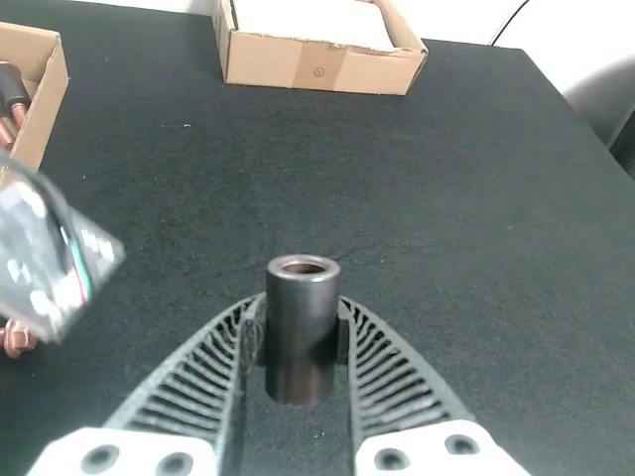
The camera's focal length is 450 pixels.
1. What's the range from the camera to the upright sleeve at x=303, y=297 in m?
0.115 m
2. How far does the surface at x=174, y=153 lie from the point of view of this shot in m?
0.344 m
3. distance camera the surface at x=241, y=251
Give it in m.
0.307 m
